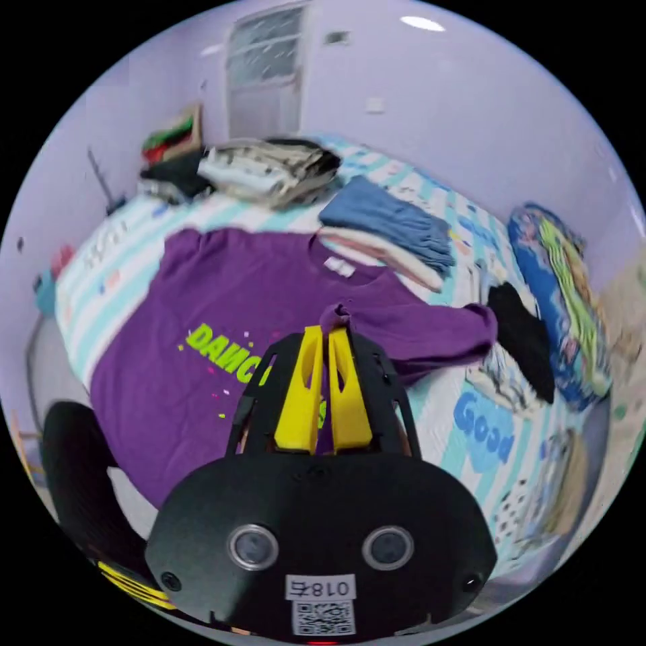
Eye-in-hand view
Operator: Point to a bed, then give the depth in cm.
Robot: (471, 417), 27.3 centimetres
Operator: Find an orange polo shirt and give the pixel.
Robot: no orange polo shirt visible
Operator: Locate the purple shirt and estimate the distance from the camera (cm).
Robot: (222, 296), 29.2 centimetres
